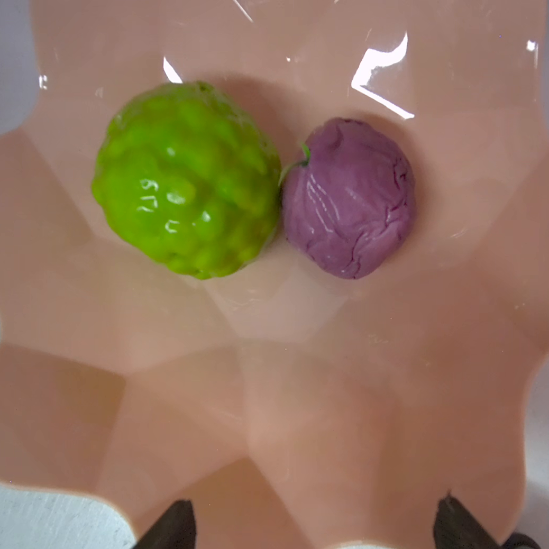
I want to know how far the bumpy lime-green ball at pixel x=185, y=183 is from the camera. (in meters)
Somewhere near 0.122 meters.

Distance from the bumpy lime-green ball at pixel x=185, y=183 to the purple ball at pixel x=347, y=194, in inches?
About 2.2 inches.

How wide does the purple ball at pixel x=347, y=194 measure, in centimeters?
About 4.8 centimeters, judging by the image.

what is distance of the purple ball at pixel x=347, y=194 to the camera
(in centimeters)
Looks like 12.9 centimeters.

